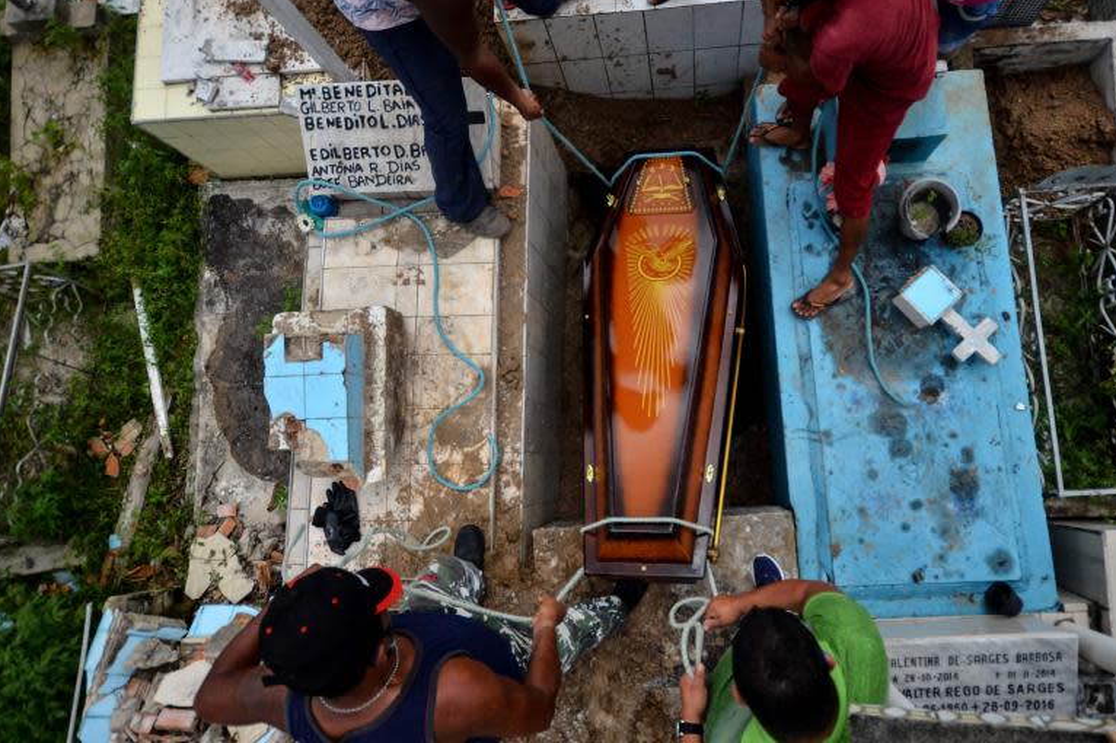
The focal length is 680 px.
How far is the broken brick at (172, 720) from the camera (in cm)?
373.8
